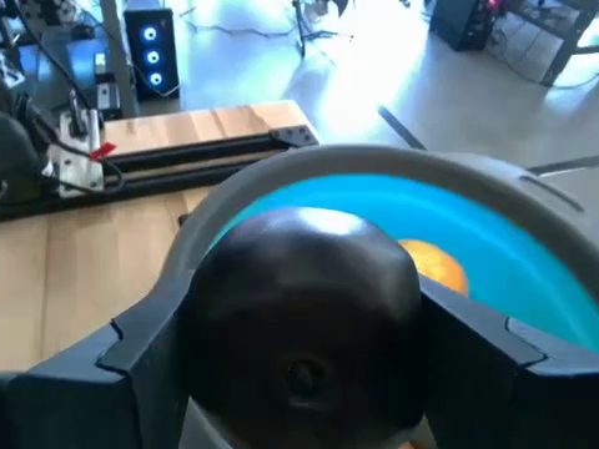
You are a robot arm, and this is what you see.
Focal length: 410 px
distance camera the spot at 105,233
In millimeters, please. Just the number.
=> 458
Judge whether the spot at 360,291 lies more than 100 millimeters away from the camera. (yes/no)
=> No.
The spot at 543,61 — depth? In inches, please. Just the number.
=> 117.2
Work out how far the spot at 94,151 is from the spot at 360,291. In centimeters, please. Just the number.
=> 52.9
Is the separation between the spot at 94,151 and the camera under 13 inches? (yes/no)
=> No.
